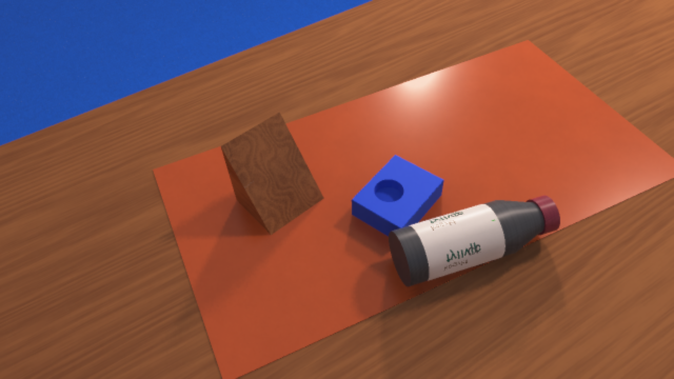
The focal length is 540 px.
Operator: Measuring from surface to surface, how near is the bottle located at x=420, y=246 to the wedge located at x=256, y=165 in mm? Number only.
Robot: 82
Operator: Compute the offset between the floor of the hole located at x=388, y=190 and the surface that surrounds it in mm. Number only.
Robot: 11
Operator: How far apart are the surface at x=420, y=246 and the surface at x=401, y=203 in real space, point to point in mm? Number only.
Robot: 63
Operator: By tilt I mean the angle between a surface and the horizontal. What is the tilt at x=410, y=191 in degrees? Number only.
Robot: 0
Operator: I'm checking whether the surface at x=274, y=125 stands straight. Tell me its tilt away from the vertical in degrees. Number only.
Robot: 37
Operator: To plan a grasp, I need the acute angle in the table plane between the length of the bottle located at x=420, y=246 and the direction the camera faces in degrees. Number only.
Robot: 75
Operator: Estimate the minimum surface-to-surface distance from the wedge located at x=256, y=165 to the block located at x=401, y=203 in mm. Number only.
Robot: 31
